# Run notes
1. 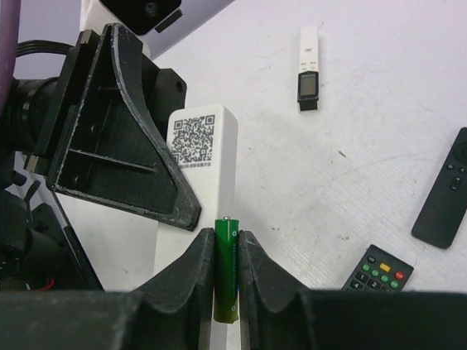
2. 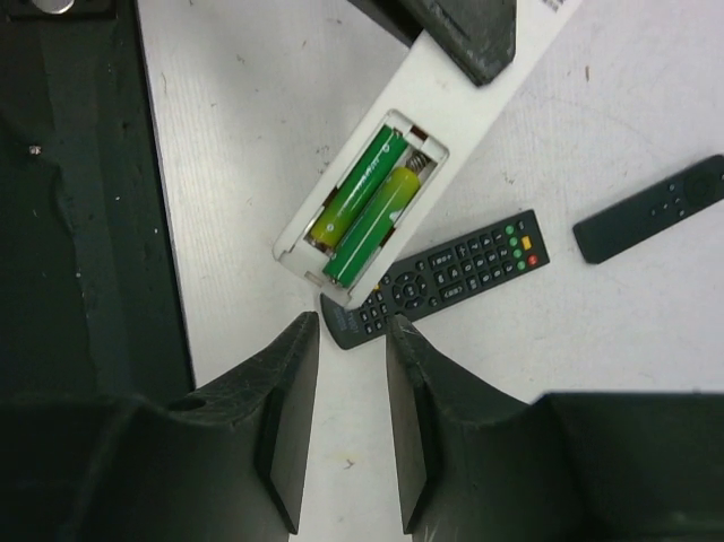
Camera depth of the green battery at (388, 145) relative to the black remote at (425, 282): closer.
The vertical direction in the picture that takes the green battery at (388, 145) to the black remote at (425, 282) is down.
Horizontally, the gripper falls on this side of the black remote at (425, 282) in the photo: left
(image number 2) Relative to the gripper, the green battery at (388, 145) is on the right.
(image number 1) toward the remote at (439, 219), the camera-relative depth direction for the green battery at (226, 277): farther
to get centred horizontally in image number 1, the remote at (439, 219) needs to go left.
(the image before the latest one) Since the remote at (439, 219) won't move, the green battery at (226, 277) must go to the right in the image to meet it.
